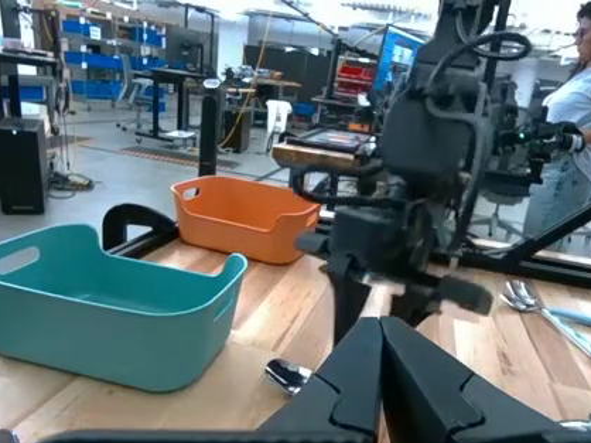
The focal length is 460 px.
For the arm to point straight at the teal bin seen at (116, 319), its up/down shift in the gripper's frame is 0.100 meters down.
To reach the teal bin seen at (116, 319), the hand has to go left.
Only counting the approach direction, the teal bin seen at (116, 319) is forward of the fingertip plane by 0.202 meters.
